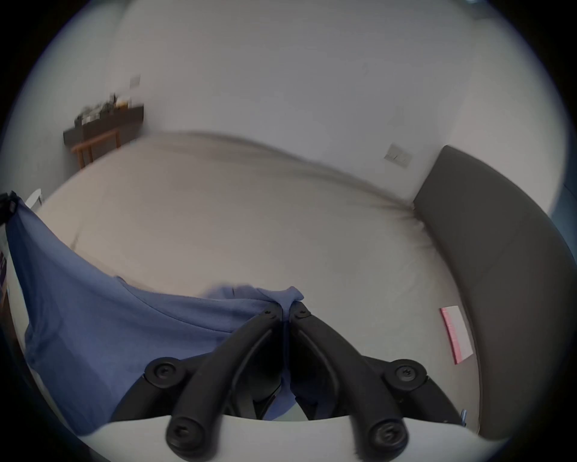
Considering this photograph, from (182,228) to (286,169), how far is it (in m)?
0.57

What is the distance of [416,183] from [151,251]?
140.8cm

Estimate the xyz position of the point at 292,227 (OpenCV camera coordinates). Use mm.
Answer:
(10, -11, 499)

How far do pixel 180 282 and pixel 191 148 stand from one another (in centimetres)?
80.3

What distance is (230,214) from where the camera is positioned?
47.2 centimetres

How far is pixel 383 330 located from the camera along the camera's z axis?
315 millimetres

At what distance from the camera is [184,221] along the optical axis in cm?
40.8

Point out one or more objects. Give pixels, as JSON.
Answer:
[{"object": "shirt", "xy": [103, 327]}, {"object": "dark headboard", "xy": [499, 266]}]

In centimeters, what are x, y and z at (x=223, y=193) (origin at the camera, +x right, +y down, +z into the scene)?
(-21.9, -12.7, 53.7)

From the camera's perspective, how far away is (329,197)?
0.70m

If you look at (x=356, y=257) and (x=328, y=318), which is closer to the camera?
(x=328, y=318)

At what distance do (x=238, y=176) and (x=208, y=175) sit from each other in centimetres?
12.2

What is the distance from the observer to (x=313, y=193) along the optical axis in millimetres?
687

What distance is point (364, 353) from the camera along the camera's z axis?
0.27m

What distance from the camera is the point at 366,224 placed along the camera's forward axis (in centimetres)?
62.6

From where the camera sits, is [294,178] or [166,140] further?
[166,140]

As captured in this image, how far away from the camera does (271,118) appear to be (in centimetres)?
88.1

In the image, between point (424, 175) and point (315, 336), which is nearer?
point (315, 336)
